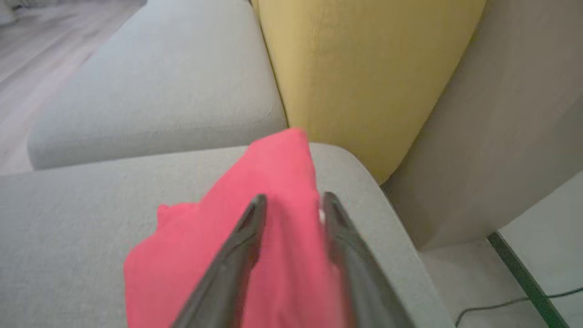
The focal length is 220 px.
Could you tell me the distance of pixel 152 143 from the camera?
44.9 cm

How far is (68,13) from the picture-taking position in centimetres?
242.2

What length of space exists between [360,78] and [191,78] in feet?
1.35

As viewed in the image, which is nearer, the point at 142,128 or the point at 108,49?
the point at 142,128

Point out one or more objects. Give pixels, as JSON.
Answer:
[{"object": "floor cable", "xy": [493, 307]}, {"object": "garment", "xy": [278, 168]}]

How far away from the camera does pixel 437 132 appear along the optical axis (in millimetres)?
489

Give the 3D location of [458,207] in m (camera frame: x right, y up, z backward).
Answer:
(0.364, -0.054, -0.480)

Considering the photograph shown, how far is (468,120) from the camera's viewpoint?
16.44 inches

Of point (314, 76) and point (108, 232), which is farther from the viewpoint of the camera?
point (314, 76)

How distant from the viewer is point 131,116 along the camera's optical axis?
46.2 centimetres

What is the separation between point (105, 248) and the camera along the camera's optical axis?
0.24 m

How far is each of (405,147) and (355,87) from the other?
0.21 metres

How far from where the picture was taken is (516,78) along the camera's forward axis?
33.0cm

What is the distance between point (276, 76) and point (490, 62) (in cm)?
50.1

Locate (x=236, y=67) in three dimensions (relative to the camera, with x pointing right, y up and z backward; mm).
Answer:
(-151, 313, -610)

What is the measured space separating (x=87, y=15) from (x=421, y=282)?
371.0 centimetres

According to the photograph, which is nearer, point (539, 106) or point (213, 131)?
point (539, 106)

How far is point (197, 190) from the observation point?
30.7 centimetres
